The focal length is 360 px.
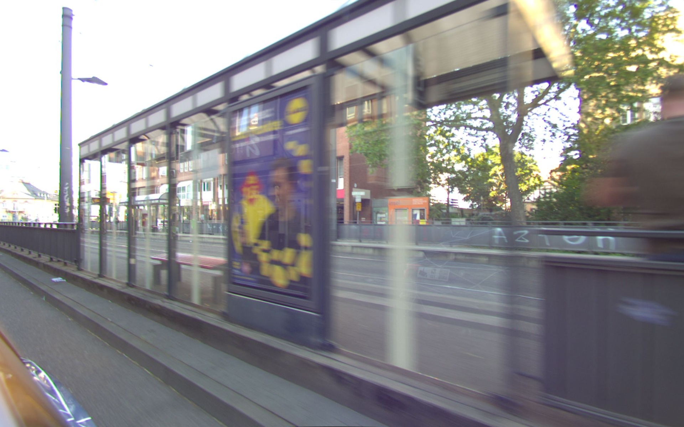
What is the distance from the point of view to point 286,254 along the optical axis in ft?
44.5

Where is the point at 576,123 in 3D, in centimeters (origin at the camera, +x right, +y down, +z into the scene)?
(1224, -441, 1811)

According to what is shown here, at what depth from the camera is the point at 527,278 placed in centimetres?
786

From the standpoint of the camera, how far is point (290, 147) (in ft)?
9.95

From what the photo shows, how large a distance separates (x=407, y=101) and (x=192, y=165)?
9.20ft

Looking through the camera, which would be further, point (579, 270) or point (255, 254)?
point (255, 254)

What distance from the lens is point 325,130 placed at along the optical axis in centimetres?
273

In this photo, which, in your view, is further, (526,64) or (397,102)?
(397,102)

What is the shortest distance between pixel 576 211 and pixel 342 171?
20.8 meters

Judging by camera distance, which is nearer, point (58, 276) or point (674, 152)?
point (674, 152)

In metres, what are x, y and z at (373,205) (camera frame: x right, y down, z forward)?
(0.25, -0.05, 2.42)

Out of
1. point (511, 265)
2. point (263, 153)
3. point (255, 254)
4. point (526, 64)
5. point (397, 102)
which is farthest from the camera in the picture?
point (255, 254)

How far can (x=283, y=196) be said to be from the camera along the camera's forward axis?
121 inches

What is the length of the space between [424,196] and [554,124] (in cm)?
2270

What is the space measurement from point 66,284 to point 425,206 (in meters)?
7.44

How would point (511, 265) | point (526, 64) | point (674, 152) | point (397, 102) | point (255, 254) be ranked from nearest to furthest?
point (674, 152) → point (526, 64) → point (397, 102) → point (511, 265) → point (255, 254)

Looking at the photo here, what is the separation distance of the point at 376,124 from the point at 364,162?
0.26m

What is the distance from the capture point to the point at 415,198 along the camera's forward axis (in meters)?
2.32

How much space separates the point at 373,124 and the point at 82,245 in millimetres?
7413

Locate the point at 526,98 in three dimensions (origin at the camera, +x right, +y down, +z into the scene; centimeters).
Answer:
(97, -57, 181)

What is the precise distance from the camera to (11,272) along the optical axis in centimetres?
878

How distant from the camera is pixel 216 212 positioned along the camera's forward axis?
41.1 metres

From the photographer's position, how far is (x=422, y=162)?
2.27 meters
